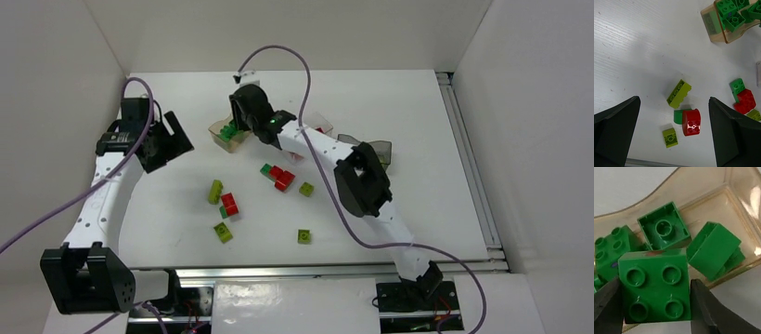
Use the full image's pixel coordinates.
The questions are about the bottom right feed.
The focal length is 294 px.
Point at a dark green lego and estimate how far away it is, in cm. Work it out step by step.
Location: (656, 282)
Edge pixels: (623, 288), (689, 284)
Apparent size = √((689 − 623)² + (288 − 284)²) = 66 px
Actual size ≈ 3.0 cm
Distance = focal length × actual size ÷ apparent size = 294 × 3.0 ÷ 66 = 13.4 cm
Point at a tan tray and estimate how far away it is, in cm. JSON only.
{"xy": [721, 197], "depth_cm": 24.3}
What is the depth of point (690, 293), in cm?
13.5
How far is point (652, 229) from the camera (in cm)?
21.7
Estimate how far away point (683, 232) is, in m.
0.212
